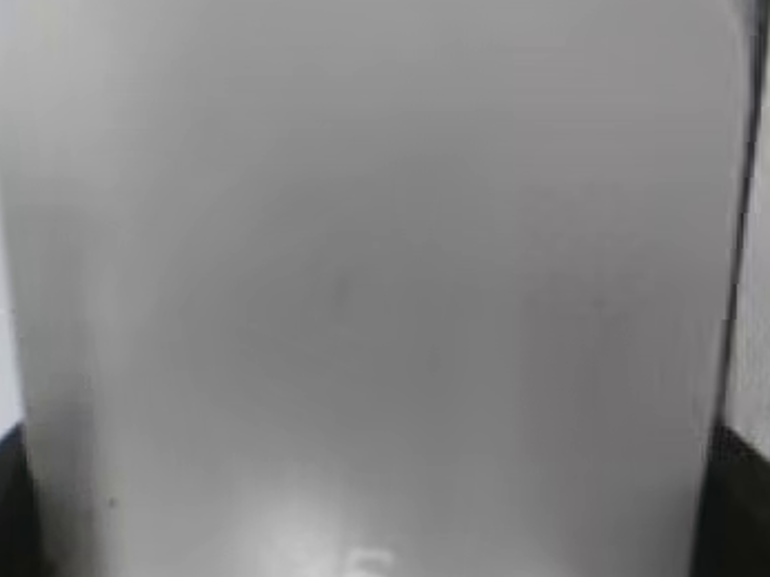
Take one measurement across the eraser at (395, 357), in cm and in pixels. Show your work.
True span ≈ 6.1 cm
Edges: (23, 357), (715, 357)
Span in the image = 715 - 23 = 692 px
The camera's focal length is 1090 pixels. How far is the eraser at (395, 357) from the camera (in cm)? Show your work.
Distance = focal length * true span / span in the image = 1090 * 6.1 / 692 = 9.6 cm
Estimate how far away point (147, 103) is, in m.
0.09
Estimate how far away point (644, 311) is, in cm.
9.4
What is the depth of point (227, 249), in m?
0.09
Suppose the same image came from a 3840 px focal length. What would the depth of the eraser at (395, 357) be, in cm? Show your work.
Distance = focal length * true span / span in the image = 3840 * 6.1 / 692 = 33.8 cm
